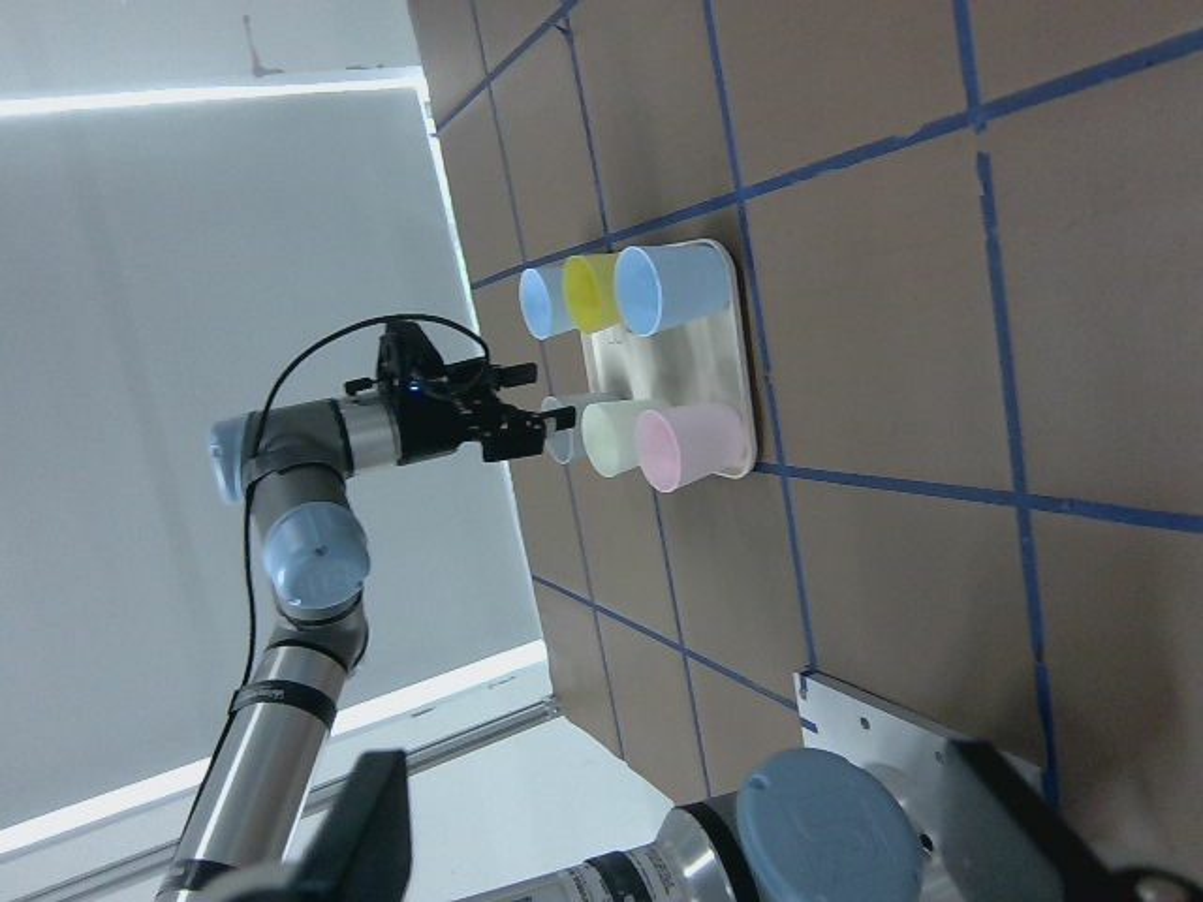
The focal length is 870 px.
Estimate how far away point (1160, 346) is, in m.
0.454
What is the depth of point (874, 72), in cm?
57.5
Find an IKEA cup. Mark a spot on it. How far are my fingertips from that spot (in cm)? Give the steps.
Where the fingertips would meet: pixel (671, 772), depth ≈ 16.0 cm
IKEA cup: pixel (670, 286), depth ≈ 72.1 cm
Ahead = object depth − fingertip depth = 72.1 − 16.0 = 56.1 cm
Right of the fingertips ≈ 3.7 cm
Down from the fingertips ≈ -19.2 cm
Straight-line distance = √(ahead² + right² + down²) = √(56.1² + 3.7² + (-19.2)²) = 59.4 cm
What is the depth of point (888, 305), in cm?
61.4
